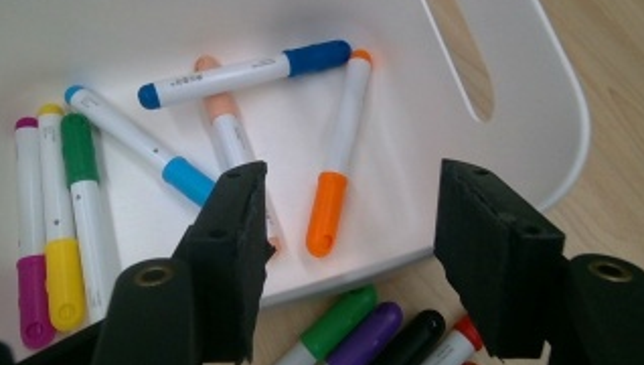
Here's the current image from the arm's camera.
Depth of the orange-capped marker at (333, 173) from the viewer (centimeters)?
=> 25.5
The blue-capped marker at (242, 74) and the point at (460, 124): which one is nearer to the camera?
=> point at (460, 124)
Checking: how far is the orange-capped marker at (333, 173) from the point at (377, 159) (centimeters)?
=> 3.2
